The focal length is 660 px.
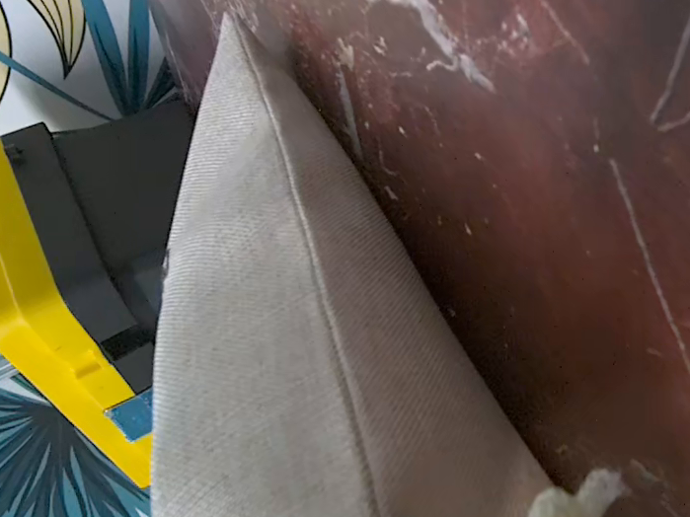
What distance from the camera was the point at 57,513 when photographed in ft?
3.201

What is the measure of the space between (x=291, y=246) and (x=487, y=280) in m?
0.055

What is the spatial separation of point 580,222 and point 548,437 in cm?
8.4

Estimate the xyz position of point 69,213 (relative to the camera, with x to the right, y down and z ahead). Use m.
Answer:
(-0.187, -0.035, 0.577)

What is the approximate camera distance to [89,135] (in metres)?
0.630

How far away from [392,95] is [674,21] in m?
0.110

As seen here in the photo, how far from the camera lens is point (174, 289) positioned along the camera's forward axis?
0.216 m

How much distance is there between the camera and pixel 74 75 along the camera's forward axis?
69.5cm

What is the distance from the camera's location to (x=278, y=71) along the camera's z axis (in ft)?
0.820

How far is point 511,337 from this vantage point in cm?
17.5

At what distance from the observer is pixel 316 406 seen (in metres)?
0.169

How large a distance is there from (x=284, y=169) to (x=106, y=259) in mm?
376

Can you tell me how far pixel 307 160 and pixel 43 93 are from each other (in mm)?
556

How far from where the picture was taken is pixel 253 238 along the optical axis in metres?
0.205

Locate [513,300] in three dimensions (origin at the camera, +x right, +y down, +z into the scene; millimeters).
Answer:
(41, 10, 162)

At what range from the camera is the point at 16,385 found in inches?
40.92

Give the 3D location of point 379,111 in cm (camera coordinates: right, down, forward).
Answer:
(1.1, -3.9, 19.5)
